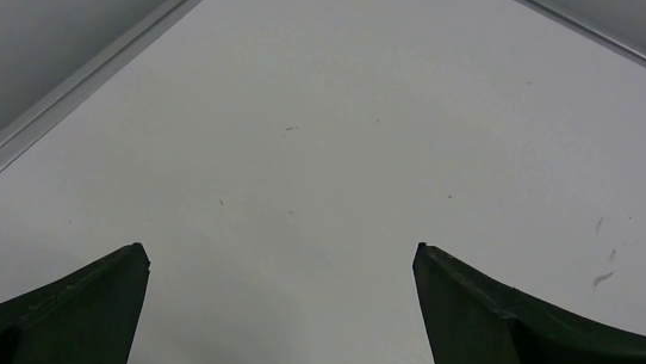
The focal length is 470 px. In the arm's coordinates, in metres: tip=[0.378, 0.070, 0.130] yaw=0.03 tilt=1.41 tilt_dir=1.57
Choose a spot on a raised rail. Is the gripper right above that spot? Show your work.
Raised rail: pixel (91, 87)
Where the gripper would land: (252, 346)
Error right in the image: about -0.124 m
Error up in the image: about 0.183 m
Image right, in the arm's axes = (cos(yaw), sin(yaw)) = (cos(0.03), sin(0.03)) = (1.000, 0.030)
Image up, in the arm's axes = (-sin(yaw), cos(yaw)) = (-0.030, 1.000)
Move = error right * image right + error up * image up = -0.124 * (1.000, 0.030) + 0.183 * (-0.030, 1.000) = (-0.129, 0.179) m
New position = tip + move = (0.378, 0.070) + (-0.129, 0.179) = (0.249, 0.249) m
Length of the move = sqrt((-0.129)^2 + 0.179^2) = 0.221 m
Lined up (within 0.02 m)? 0.221 >= 0.02, so no
